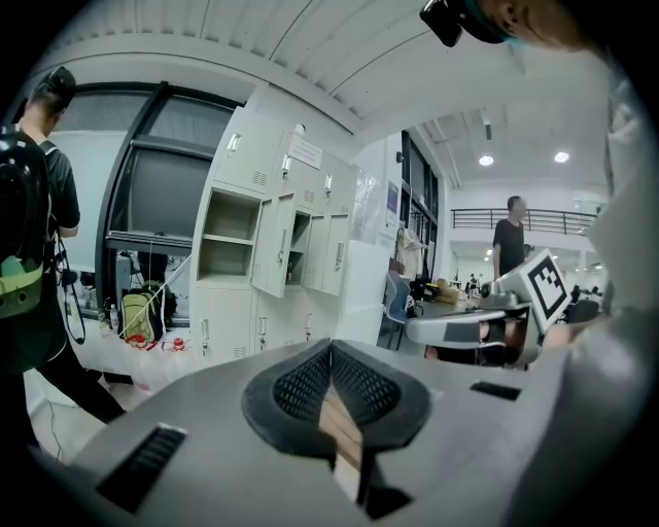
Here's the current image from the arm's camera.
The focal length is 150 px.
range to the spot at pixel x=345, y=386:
8 cm.
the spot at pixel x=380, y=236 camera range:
214 cm.
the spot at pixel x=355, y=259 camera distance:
113 cm.
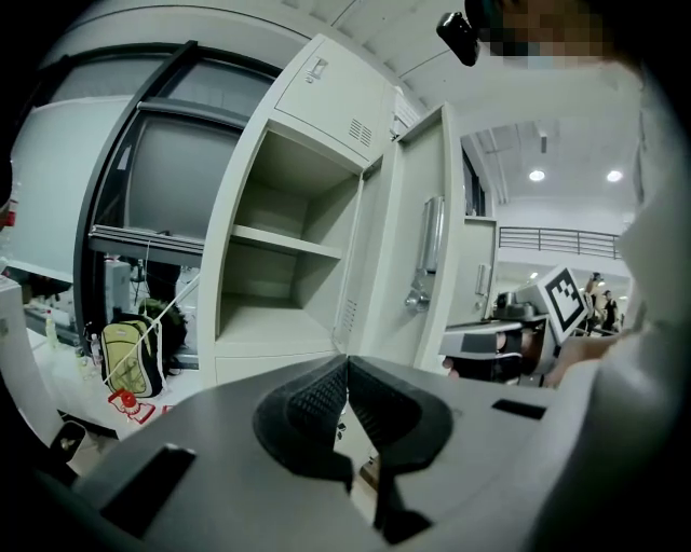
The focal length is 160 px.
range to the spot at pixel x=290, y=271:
70 cm.
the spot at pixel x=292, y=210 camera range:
68 cm.
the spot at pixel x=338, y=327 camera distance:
38 cm.
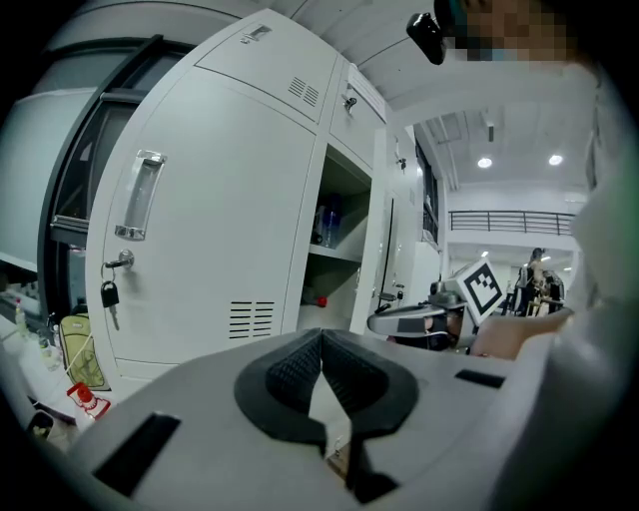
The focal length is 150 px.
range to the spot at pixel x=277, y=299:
23 cm.
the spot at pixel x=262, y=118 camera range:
19 cm.
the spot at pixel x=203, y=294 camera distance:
16 cm.
